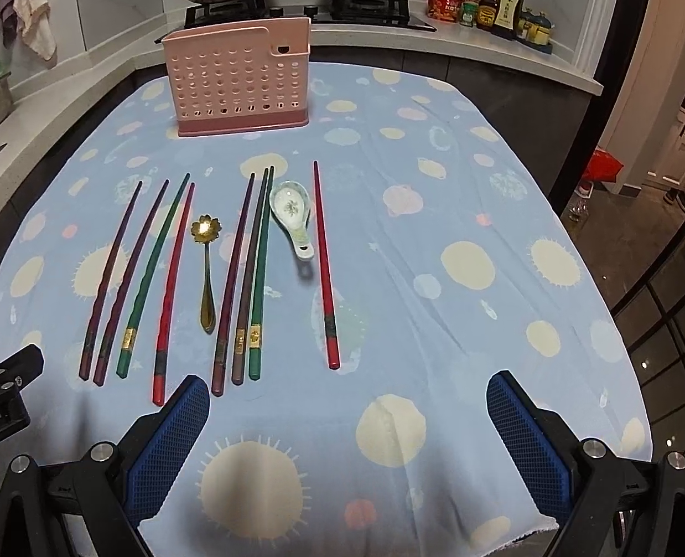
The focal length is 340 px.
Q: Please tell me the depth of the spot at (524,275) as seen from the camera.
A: The spot at (524,275) sits about 0.286 meters away.
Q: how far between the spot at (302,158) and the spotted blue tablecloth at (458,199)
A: That's roughly 0.181 meters.
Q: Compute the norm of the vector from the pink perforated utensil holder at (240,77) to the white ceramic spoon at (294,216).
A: That's roughly 0.213 meters.
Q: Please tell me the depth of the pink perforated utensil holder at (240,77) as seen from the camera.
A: About 0.358 meters.
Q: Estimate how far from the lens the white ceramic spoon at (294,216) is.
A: Maybe 0.309 meters.
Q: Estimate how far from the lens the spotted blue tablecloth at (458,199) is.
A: It's 0.346 meters away.
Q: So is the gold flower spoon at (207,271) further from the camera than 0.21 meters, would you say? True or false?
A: True
